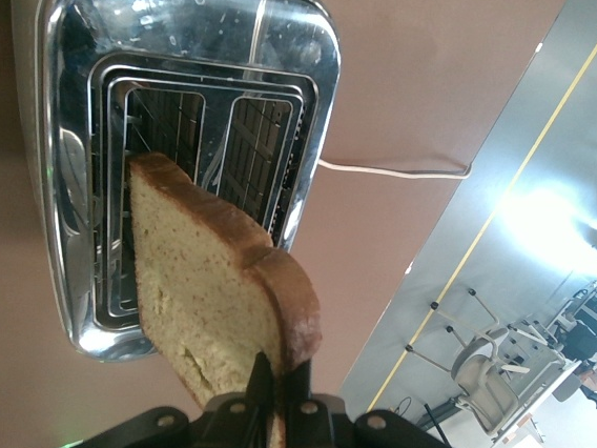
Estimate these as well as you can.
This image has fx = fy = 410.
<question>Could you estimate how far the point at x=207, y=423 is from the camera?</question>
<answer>roughly 11.6 centimeters</answer>
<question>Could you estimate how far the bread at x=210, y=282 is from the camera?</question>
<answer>roughly 17.1 centimeters</answer>
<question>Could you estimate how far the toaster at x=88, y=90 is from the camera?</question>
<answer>roughly 17.5 centimeters</answer>
